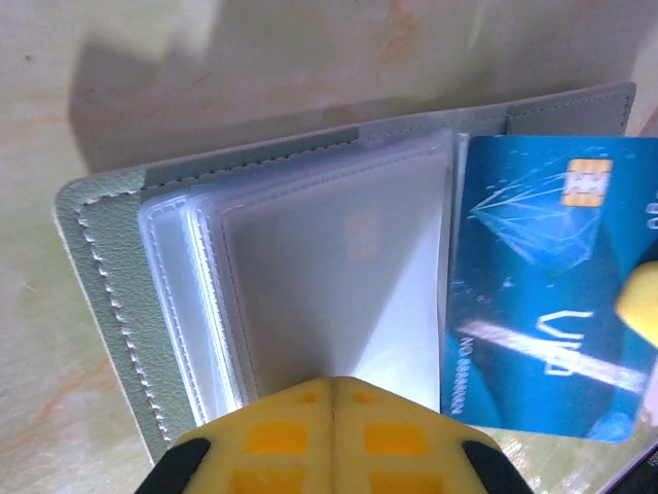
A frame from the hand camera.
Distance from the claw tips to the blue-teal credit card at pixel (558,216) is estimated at 6.5 centimetres.
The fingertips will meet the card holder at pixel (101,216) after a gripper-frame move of 3.6 centimetres to the left, 4.6 centimetres up and 1.3 centimetres back.
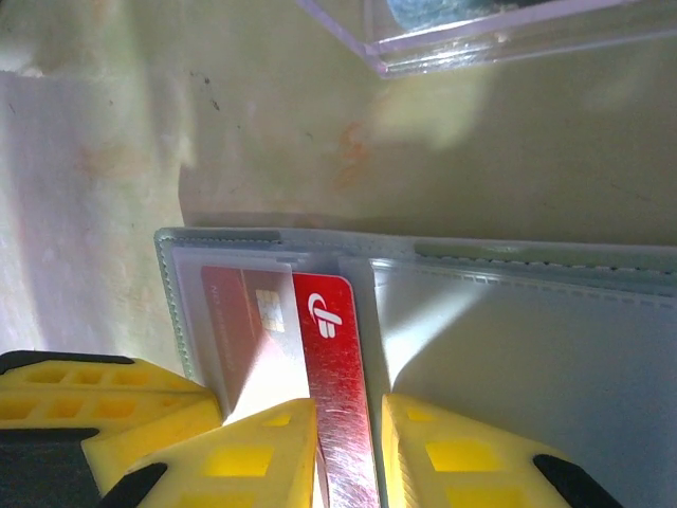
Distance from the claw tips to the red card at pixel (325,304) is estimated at 2.6 centimetres.
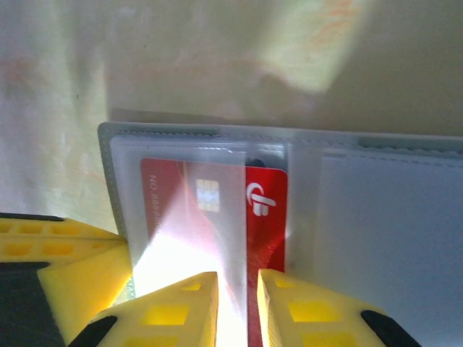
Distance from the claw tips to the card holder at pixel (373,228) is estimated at 4.6 centimetres.
